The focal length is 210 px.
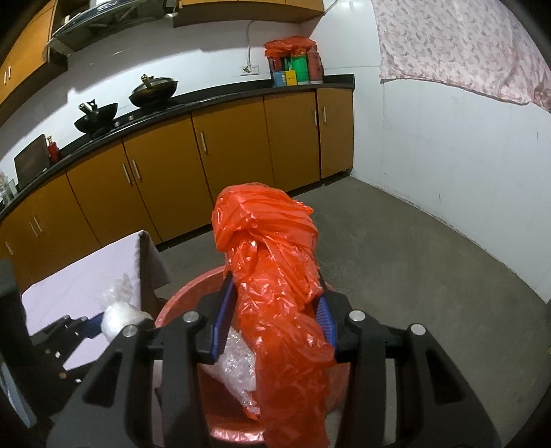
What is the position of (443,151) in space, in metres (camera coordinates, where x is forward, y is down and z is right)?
(0.875, -0.427, 0.977)

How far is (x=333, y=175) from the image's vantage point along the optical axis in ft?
5.57

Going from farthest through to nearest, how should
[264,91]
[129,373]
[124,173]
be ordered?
[264,91], [124,173], [129,373]

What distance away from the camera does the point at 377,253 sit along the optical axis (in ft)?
3.13

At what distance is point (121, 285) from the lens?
0.30m

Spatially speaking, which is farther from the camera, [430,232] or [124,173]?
[430,232]

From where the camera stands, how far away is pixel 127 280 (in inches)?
12.34

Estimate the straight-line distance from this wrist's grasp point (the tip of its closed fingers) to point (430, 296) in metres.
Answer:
0.91

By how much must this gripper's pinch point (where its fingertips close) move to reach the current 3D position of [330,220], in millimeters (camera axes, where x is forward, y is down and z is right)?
(1097, -64, 327)

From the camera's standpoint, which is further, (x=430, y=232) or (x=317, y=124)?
(x=317, y=124)

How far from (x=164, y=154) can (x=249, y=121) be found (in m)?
0.49

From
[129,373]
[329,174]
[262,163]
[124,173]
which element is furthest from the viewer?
[329,174]

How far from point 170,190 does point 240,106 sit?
1.930 feet

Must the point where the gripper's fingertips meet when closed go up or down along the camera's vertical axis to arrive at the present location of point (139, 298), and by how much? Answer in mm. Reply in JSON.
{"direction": "down", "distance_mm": 84}

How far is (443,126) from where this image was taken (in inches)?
31.75

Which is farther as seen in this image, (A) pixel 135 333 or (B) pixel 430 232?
(B) pixel 430 232

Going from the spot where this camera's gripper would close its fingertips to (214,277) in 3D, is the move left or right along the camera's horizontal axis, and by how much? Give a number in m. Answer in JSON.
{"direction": "left", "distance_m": 0.100}

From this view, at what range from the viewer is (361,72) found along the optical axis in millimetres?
1109

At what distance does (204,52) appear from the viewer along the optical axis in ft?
3.67

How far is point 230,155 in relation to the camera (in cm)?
111.0

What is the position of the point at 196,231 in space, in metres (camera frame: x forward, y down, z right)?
(1.287, 0.041, -0.501)

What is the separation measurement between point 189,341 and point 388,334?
2.94 inches

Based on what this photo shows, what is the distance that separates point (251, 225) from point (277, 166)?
4.065 feet

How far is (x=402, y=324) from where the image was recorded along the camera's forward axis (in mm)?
631

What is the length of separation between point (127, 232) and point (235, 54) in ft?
4.87

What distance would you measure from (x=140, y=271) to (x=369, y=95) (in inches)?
62.12

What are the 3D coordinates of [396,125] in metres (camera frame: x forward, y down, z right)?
(1.092, -0.648, 0.791)
